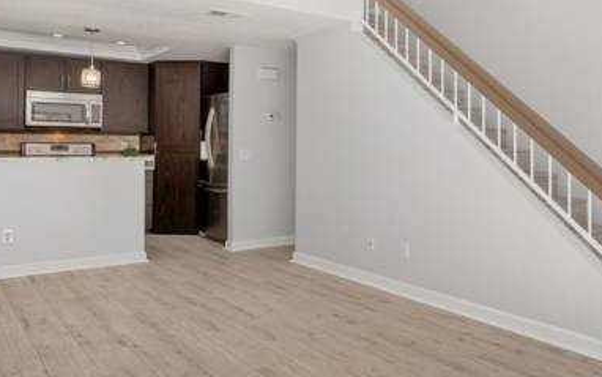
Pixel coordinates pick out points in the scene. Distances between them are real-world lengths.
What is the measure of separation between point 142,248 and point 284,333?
3040 mm

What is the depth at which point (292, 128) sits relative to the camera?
7438 mm

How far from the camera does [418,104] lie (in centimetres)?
455

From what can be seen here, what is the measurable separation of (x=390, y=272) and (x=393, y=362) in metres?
1.65

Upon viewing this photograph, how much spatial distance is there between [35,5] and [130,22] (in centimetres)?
89

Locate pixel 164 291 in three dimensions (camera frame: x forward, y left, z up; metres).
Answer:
(5.24, 1.09, -0.85)

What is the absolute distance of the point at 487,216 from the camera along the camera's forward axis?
3980mm

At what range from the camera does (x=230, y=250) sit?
280 inches

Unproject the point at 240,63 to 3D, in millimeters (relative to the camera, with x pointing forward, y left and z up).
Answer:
(7075, 686, 1523)

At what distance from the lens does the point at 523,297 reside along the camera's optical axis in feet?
12.3

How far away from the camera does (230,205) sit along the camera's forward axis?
23.6 ft

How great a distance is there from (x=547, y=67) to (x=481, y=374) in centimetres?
294

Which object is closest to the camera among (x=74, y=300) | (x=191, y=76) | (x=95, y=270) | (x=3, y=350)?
(x=3, y=350)

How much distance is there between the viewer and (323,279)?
17.8 ft

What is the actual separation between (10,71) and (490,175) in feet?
22.4

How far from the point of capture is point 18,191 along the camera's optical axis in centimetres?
595

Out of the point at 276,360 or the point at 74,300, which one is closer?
the point at 276,360

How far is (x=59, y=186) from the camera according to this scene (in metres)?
6.14

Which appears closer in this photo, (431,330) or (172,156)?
(431,330)

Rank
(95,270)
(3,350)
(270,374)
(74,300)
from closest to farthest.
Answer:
(270,374) < (3,350) < (74,300) < (95,270)

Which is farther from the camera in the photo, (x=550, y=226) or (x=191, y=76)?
(x=191, y=76)

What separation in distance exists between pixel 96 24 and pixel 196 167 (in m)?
2.68

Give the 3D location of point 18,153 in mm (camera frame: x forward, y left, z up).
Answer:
(8334, 3593, 500)
